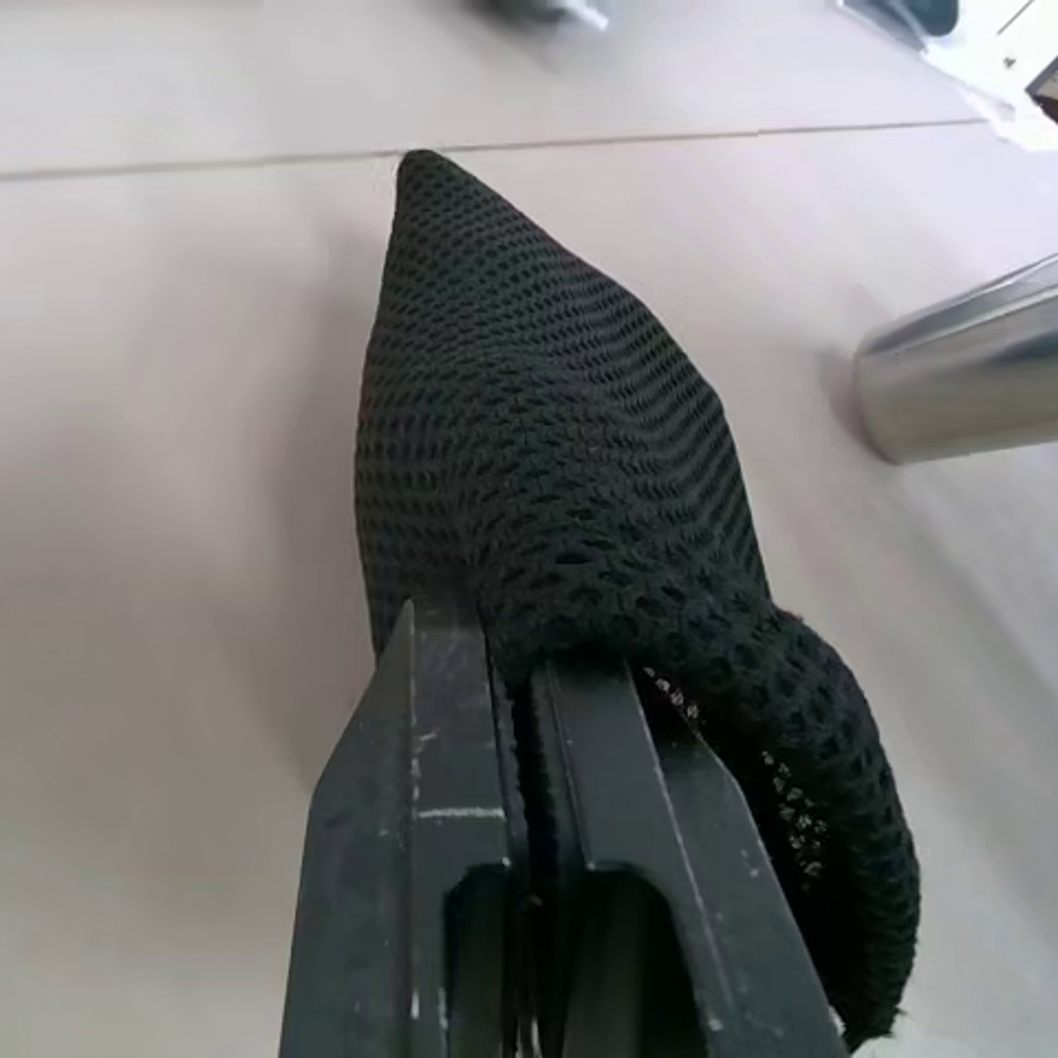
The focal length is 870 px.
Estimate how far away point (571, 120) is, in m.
0.292
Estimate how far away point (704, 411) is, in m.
0.175
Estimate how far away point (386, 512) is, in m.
0.120
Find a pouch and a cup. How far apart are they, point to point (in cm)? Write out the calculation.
Pouch: pixel (552, 439), depth ≈ 10.2 cm
Cup: pixel (988, 369), depth ≈ 23.7 cm
Offset in the image plane ≈ 14.8 cm
Depth offset = 23.7 − 10.2 = 13.5 cm
Straight-line distance = √(offset in the image plane² + depth offset²) = √(14.8² + 13.5²) = 20.0 cm
